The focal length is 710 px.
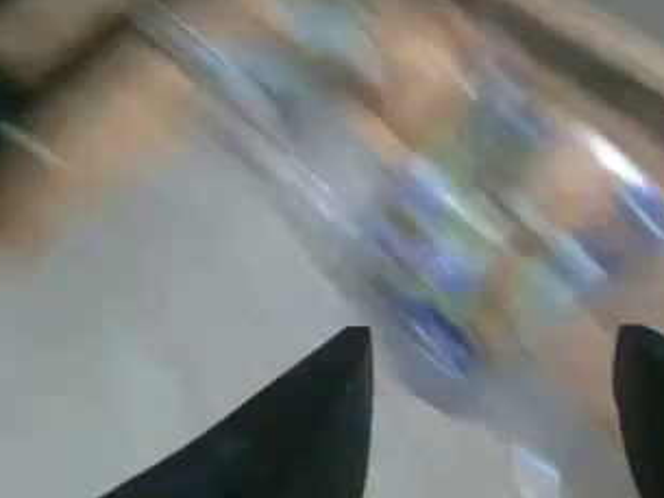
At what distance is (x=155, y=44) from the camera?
563 millimetres

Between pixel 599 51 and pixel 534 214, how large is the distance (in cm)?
10.4

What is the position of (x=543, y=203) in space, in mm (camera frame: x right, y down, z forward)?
(111, -24, 355)

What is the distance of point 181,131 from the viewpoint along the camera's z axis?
50.8 centimetres

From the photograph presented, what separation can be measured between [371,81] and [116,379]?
0.782 feet

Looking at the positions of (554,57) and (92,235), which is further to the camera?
(92,235)

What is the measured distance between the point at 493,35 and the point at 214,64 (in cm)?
19.6

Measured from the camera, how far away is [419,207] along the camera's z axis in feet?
1.283

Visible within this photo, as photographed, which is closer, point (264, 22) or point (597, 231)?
point (597, 231)

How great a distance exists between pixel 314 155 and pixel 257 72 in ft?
0.250

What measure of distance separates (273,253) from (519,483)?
0.195 meters

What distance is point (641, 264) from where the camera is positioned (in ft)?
1.046

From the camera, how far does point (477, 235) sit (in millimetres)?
367

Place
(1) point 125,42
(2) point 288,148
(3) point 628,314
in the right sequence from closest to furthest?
(3) point 628,314 < (2) point 288,148 < (1) point 125,42

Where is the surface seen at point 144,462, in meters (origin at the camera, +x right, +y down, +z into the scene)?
(-0.101, 0.117, 0.402)

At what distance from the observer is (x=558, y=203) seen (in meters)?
0.351

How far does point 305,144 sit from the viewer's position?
1.479 ft

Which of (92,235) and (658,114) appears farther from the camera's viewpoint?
(92,235)

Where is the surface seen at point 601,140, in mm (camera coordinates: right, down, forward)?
(142, -57, 353)

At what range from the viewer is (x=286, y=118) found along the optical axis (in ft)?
1.528

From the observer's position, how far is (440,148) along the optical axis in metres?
0.399

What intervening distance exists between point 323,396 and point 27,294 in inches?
18.50

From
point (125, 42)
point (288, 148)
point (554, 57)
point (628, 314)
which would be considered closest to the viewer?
point (628, 314)
